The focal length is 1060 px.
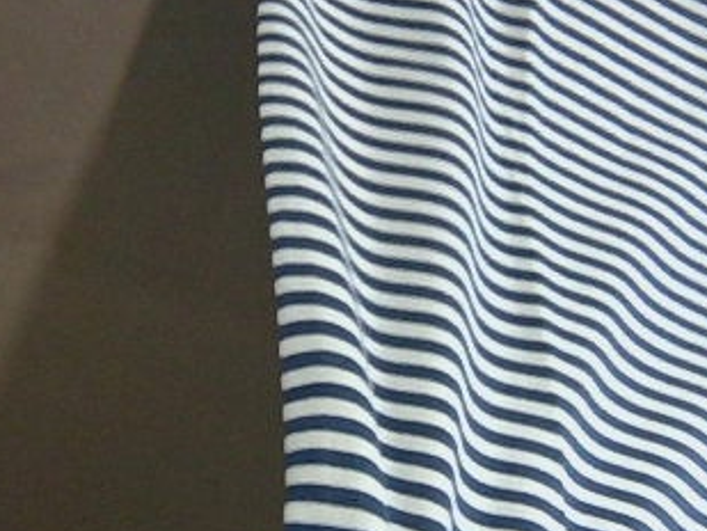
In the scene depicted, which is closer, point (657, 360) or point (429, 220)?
point (429, 220)

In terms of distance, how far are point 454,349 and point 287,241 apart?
0.163 feet

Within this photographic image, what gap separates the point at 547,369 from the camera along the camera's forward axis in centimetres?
28.9

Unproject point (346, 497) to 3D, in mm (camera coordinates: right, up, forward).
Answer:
(-1, -42, 191)

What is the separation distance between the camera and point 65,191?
0.949 feet

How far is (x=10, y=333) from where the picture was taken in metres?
0.288

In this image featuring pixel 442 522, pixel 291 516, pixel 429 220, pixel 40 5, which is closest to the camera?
pixel 291 516

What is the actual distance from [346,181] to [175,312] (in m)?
0.067

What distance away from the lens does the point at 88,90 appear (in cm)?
28.9

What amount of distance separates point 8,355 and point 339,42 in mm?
124

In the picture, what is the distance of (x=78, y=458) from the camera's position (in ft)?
0.961

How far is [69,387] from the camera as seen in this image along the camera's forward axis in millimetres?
292

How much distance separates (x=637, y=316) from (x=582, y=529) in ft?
0.209

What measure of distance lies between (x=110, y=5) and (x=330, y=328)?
12.6cm

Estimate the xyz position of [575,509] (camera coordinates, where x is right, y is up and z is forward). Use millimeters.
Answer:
(56, -62, 277)

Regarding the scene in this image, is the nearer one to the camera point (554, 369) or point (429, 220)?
point (429, 220)

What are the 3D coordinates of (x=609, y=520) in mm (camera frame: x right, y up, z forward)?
(66, -66, 283)

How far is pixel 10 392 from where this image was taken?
28.9 cm

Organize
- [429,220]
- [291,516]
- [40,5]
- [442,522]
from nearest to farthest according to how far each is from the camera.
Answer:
[291,516], [442,522], [429,220], [40,5]

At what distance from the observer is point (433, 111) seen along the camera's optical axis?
27.7 cm

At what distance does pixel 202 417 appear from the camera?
0.979ft

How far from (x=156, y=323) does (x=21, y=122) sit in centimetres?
6.7

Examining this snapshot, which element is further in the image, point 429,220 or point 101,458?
point 101,458
